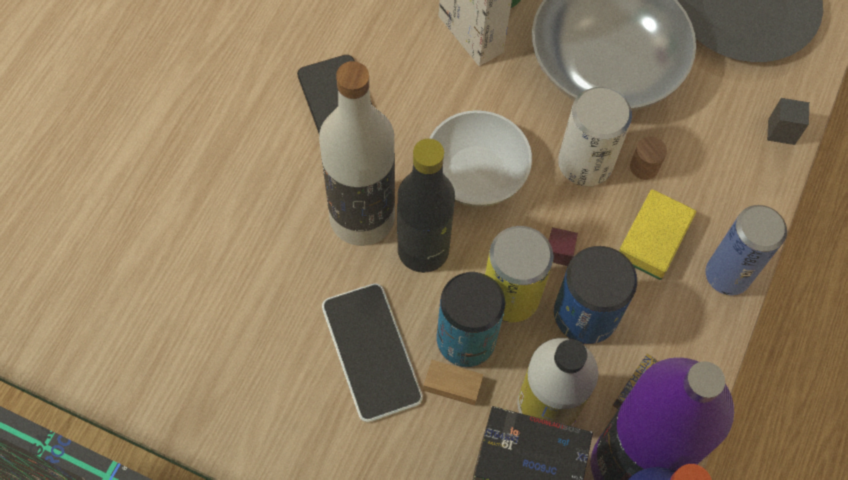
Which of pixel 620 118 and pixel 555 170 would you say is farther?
pixel 555 170

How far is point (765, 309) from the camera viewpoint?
2.201 m

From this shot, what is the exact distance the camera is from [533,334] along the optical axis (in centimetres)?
123.5

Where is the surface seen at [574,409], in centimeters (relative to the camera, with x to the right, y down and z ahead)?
(15.0, 16.9, 110.5)

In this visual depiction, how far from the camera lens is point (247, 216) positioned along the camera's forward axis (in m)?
1.286

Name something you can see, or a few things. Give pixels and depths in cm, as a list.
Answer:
- bottle [558,381]: 106.6 cm

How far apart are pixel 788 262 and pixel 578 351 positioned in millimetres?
1335

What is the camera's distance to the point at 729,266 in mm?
1198

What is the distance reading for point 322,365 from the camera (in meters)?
1.215

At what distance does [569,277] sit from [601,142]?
0.164 meters

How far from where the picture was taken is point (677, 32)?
136.5 centimetres

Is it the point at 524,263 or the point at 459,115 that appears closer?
the point at 524,263

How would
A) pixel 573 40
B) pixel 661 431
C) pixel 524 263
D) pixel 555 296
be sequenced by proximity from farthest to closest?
pixel 573 40 → pixel 555 296 → pixel 524 263 → pixel 661 431

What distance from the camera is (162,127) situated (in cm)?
133.1

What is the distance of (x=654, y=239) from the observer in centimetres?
125.5

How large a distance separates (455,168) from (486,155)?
41mm

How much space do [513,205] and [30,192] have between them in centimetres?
56.3

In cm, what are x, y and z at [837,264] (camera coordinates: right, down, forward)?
(83.5, 4.9, 224.4)
